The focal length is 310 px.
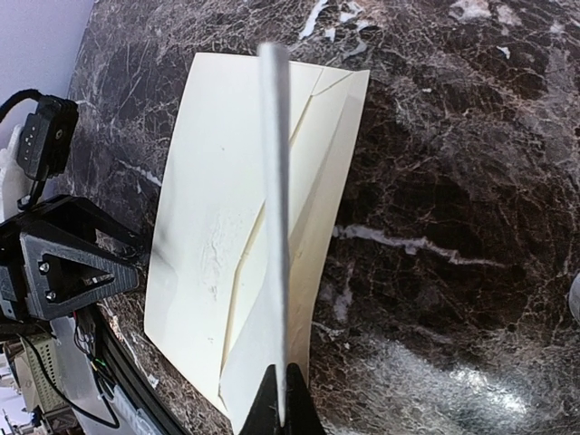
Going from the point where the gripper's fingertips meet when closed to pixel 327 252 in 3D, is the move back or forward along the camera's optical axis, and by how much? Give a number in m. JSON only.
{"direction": "forward", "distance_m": 0.039}

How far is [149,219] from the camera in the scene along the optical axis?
0.22 m

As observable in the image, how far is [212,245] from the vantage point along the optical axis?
174mm

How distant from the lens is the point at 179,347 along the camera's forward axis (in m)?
0.21

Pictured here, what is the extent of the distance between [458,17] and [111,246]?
1.010 ft

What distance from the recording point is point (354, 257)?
0.410 ft

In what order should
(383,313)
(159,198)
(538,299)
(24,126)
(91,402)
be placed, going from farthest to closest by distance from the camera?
1. (91,402)
2. (159,198)
3. (24,126)
4. (383,313)
5. (538,299)

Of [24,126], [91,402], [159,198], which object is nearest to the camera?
[24,126]

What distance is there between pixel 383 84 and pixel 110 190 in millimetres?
253

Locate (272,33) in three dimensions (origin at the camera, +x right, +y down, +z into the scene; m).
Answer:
(-0.005, -0.096, 0.142)

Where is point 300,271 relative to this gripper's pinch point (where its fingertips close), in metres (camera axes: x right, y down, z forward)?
(0.008, -0.028, 0.044)

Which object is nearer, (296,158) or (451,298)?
(451,298)

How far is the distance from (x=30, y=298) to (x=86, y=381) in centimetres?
36.7

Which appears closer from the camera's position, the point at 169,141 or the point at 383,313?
the point at 383,313

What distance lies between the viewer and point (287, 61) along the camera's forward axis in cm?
13.8

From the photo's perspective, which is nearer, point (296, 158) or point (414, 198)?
point (414, 198)

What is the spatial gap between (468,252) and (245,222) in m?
0.11

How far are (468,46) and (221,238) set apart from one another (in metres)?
0.15

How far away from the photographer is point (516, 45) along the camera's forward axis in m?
0.08

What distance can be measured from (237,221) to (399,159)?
88mm

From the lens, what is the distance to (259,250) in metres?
0.15

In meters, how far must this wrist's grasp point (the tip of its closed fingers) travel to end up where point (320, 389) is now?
0.06

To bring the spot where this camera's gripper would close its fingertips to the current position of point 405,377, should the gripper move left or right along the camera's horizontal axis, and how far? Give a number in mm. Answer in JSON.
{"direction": "right", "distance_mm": 52}

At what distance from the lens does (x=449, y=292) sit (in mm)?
102

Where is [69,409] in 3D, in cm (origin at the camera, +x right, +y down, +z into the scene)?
(-212.9, 191.6, 220.0)

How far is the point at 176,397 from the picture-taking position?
0.725ft

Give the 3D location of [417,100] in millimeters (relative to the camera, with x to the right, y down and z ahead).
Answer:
(52, -45, 105)
